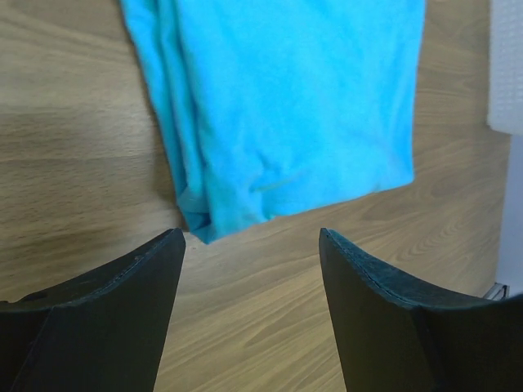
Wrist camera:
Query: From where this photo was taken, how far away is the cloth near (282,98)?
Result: 19.3 cm
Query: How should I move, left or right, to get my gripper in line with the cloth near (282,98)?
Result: right
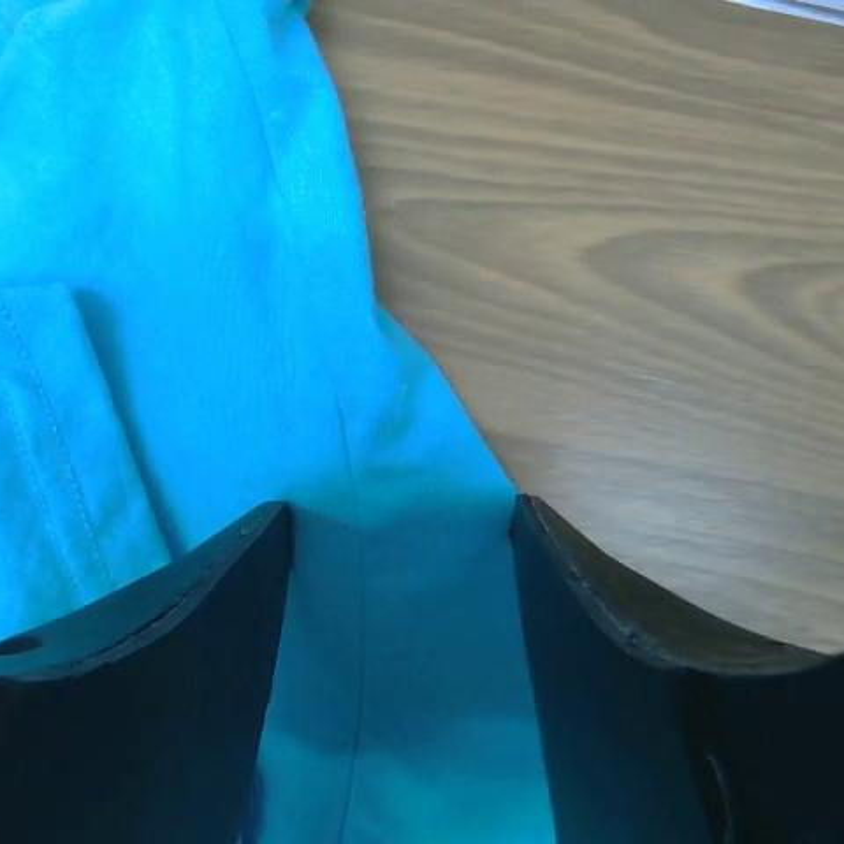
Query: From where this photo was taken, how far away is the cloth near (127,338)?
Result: 14.5 cm
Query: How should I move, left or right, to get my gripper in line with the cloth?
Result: left
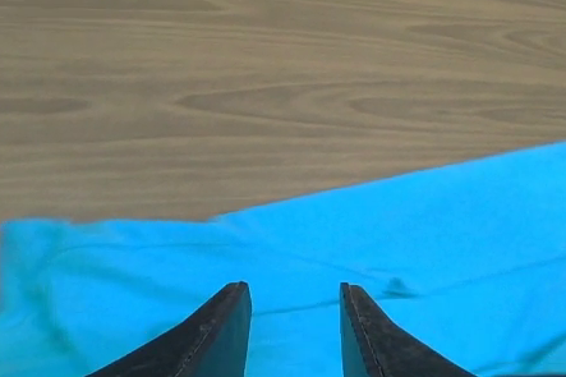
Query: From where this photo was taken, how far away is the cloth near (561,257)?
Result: 39.2 cm
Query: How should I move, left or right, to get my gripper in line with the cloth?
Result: right
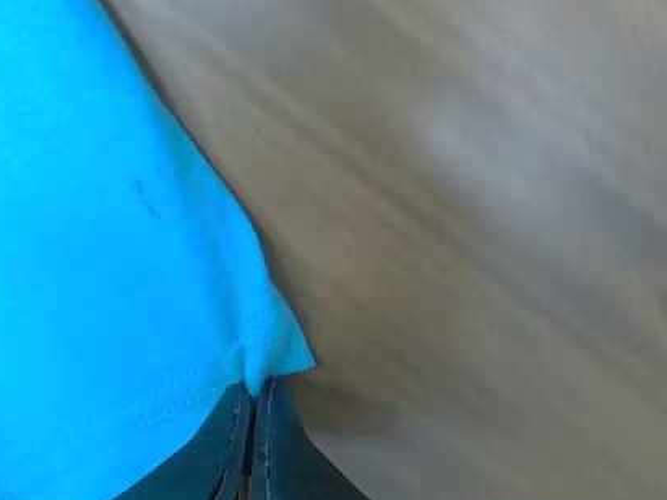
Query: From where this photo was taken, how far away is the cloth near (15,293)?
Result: 14.6 cm
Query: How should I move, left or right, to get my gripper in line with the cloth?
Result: left
